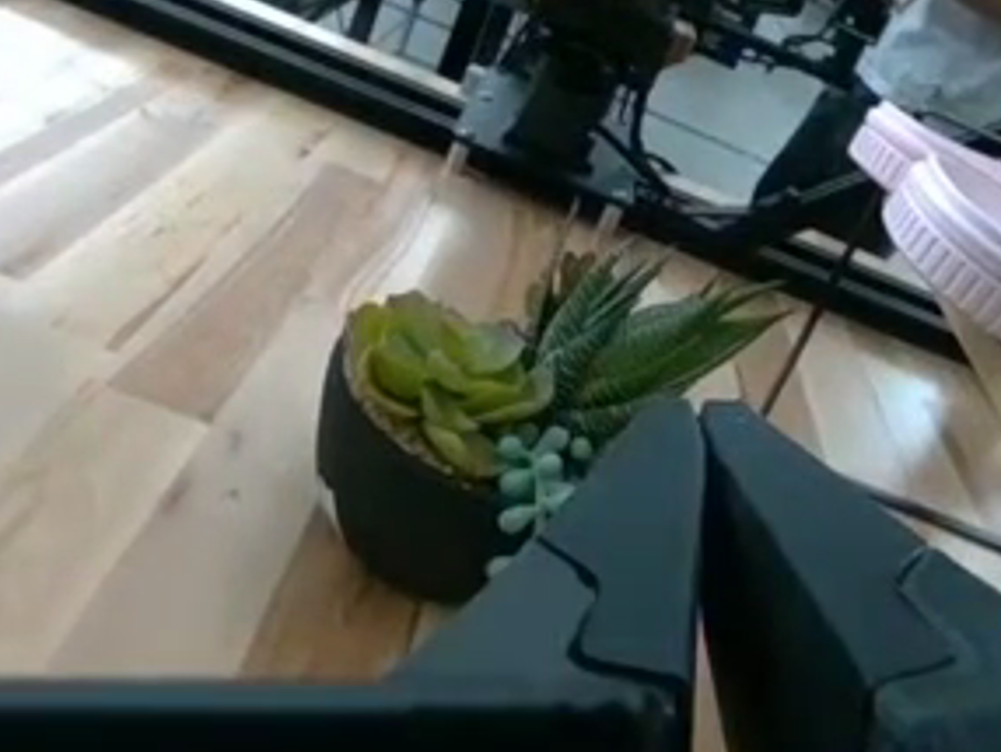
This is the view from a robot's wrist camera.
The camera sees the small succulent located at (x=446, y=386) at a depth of 33.6 centimetres.
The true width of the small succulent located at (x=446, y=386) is 5.8 centimetres.
